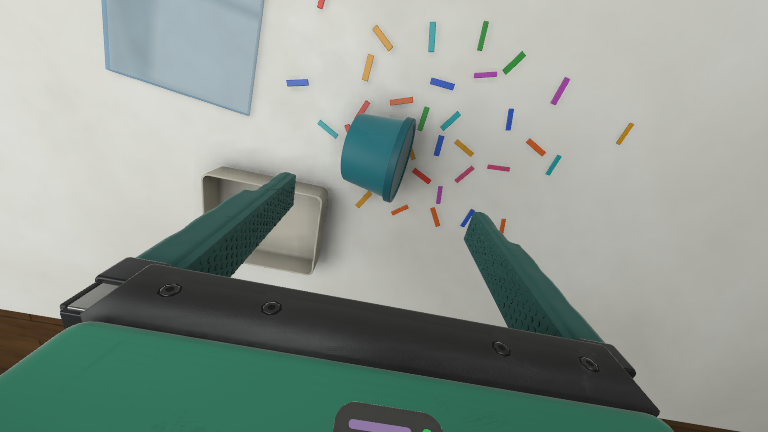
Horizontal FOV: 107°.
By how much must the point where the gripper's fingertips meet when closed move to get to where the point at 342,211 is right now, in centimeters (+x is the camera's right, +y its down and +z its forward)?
(-6.3, -0.1, 22.6)

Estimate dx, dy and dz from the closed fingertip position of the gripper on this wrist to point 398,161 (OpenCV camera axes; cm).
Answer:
(1.7, -5.5, 10.9)

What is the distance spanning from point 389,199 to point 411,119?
9.3cm

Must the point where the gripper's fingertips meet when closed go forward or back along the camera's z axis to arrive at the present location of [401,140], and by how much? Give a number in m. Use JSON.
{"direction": "forward", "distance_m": 0.090}

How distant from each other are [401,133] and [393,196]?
0.091 m

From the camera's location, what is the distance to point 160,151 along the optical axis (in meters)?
0.403

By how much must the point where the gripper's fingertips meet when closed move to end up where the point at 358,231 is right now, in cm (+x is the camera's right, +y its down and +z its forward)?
(-4.0, 3.0, 23.9)

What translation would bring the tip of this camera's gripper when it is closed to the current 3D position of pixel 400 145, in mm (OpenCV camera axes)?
(18, -68, 89)

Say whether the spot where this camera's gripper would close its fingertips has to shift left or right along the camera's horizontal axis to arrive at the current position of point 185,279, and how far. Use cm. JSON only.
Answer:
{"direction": "left", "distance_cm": 5.0}

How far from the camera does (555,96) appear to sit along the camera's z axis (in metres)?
0.363

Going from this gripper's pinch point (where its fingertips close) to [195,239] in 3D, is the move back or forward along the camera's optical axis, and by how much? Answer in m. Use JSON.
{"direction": "back", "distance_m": 0.103}

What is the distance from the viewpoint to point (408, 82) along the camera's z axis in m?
0.362

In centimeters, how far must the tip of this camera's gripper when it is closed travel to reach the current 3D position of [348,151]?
13.2

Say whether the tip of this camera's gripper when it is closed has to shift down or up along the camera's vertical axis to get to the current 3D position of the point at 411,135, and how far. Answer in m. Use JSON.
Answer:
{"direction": "up", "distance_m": 0.095}

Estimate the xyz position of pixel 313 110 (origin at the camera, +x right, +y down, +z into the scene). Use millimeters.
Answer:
(-94, -140, 378)

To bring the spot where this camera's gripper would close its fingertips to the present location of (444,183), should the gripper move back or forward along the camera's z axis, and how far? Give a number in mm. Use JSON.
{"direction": "forward", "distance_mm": 206}

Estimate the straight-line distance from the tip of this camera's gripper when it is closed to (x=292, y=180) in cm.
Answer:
6.6

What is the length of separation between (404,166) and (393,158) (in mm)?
94

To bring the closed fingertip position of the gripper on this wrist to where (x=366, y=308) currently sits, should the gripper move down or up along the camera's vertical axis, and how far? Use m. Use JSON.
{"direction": "down", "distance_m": 0.030}

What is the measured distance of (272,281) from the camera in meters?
0.489
